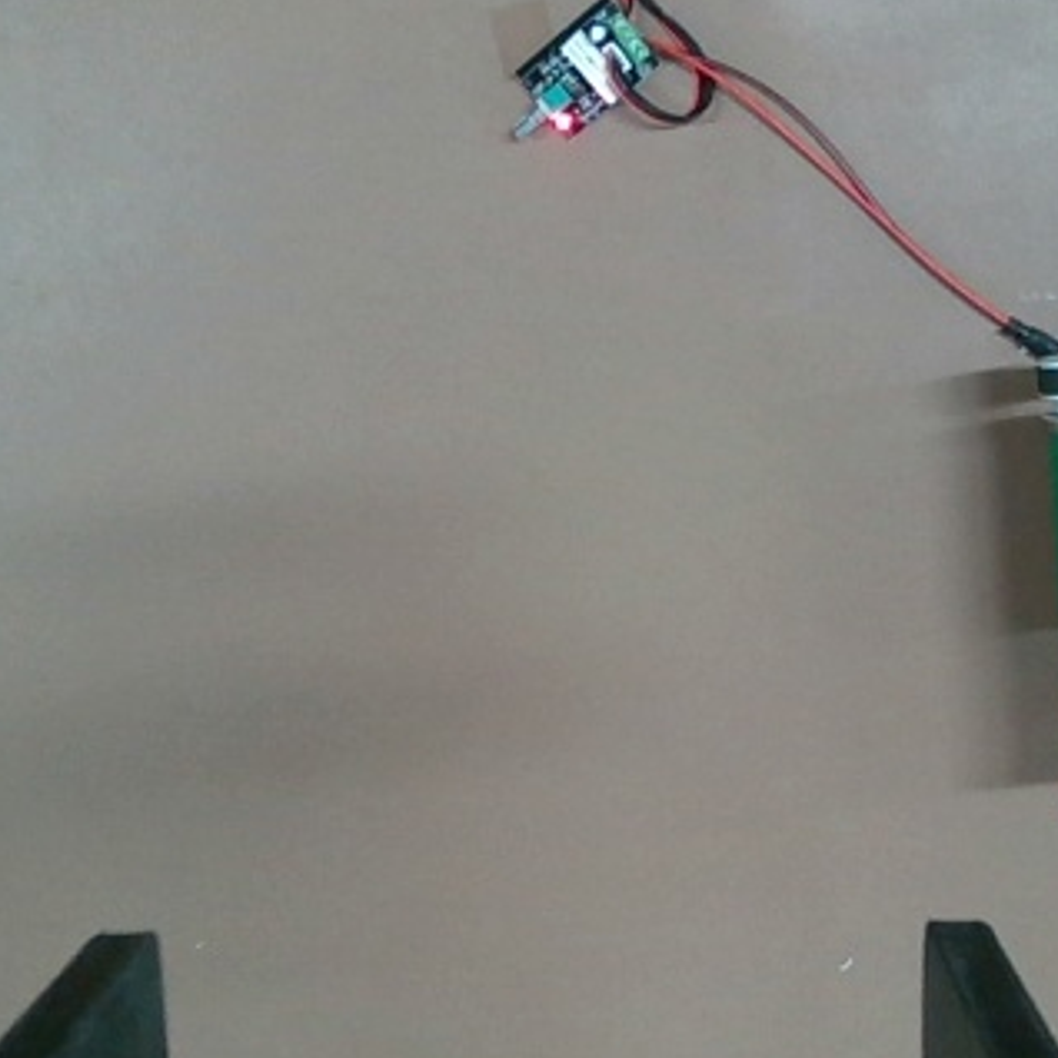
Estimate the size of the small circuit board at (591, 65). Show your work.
Actual size ≈ 6.3 cm
Endpoints: (514, 132), (633, 30)
Size in pixels = sqrt((633 - 514)^2 + (132 - 30)^2) = 157 px
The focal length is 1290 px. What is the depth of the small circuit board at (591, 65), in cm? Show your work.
Distance = focal length * actual size / size in pixels = 1290 * 6.3 / 157 = 51.8 cm
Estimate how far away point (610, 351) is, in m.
0.55
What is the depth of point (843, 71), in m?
0.53
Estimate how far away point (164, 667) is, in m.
0.58
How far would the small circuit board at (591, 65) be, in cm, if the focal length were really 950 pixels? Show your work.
Distance = focal length * actual size / size in pixels = 950 * 6.3 / 157 = 38.1 cm
